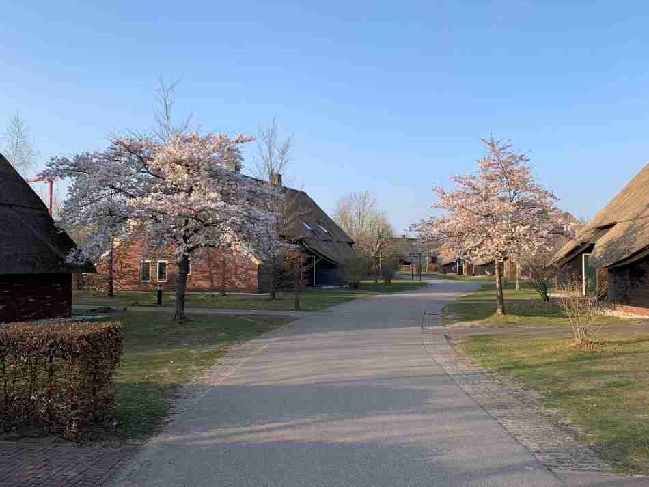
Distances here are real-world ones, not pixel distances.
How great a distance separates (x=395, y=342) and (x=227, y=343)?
4259 millimetres

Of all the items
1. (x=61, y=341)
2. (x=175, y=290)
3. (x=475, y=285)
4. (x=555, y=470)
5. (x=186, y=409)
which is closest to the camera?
(x=555, y=470)

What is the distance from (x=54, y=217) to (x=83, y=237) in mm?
12687

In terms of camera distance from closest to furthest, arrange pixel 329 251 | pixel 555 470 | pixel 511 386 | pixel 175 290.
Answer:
pixel 555 470
pixel 511 386
pixel 175 290
pixel 329 251

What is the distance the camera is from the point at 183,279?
17953 millimetres

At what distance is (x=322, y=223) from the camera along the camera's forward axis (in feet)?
160

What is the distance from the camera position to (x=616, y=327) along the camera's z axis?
15.9 meters

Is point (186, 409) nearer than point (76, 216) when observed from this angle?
Yes

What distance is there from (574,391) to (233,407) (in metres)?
5.15

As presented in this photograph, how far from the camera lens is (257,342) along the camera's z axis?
13773 mm

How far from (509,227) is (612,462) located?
14.5m

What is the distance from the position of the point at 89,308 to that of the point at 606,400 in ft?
68.4

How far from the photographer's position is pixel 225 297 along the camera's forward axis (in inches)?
1206

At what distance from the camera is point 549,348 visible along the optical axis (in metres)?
12.3

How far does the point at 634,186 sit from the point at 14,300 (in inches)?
1022

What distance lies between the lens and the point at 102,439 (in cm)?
581

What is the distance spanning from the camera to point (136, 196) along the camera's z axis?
55.0ft

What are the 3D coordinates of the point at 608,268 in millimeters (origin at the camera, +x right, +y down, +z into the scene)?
(11933, 1063, 22594)

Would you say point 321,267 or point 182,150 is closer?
point 182,150

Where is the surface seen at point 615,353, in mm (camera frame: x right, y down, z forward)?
(6127, 2318, 11328)

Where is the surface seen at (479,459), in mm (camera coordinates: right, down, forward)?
(1507, 2103, 5234)

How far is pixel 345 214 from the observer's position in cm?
7250

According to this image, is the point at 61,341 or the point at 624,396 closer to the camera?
the point at 61,341
